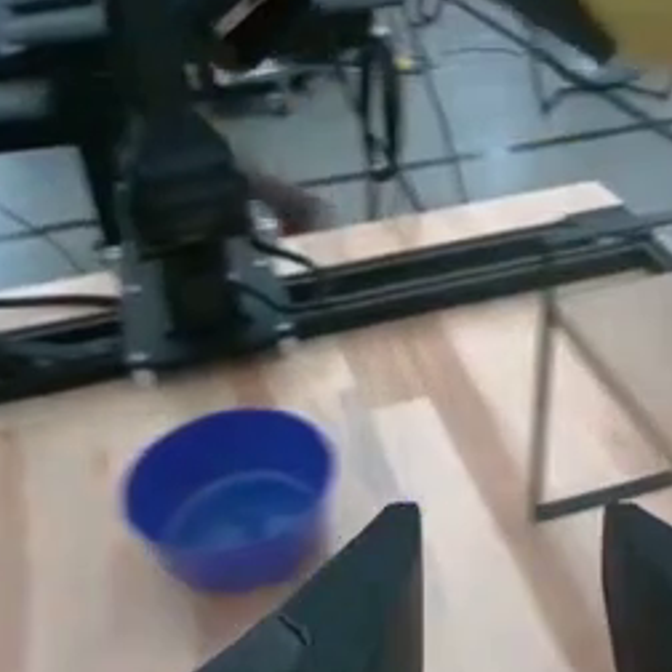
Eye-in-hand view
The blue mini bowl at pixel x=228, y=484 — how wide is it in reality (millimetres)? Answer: Just about 114 millimetres.
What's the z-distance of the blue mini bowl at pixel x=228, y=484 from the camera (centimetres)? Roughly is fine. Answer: The camera is 54 centimetres from the blue mini bowl at pixel x=228, y=484.
